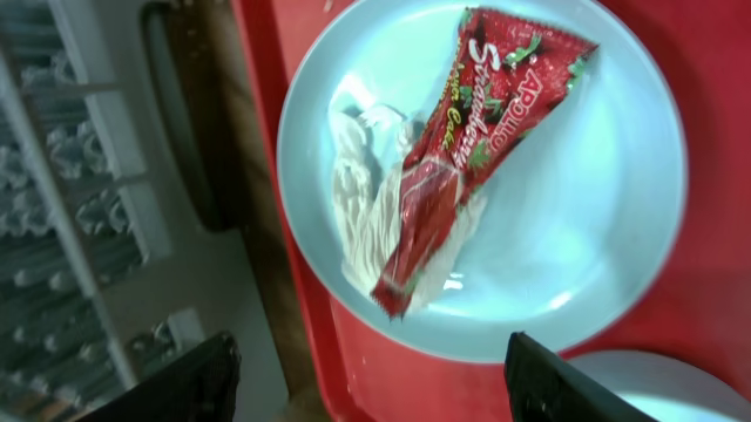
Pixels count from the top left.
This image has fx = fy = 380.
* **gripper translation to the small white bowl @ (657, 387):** 11.2 centimeters right; 5.3 centimeters down; 3.4 centimeters forward
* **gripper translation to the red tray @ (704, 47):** 11.9 centimeters right; 6.8 centimeters up; 7.6 centimeters forward
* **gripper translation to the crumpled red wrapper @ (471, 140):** 4.1 centimeters right; 3.1 centimeters up; 8.7 centimeters forward
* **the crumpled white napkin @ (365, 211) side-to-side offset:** 0.4 centimeters left
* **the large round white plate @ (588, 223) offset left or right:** 9.6 centimeters right
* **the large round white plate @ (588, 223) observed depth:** 16.8 centimeters
